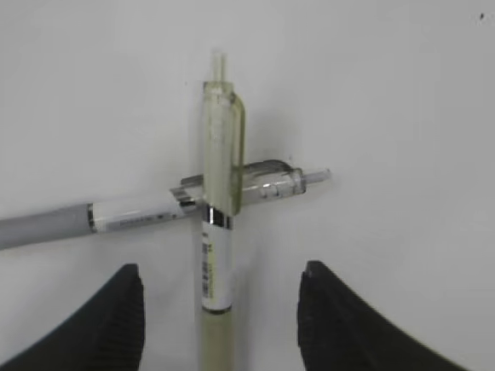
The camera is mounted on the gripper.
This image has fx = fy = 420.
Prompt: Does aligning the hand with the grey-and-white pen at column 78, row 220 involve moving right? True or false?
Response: False.

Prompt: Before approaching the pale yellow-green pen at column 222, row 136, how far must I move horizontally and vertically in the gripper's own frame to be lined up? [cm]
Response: Move 0.2 cm to the right and 2.8 cm up.

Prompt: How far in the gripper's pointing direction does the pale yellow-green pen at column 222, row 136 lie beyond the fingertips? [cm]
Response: The pale yellow-green pen at column 222, row 136 is 4.3 cm ahead.

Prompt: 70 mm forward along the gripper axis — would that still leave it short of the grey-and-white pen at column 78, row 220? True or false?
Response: False.

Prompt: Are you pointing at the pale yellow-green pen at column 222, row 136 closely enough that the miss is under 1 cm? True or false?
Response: False.

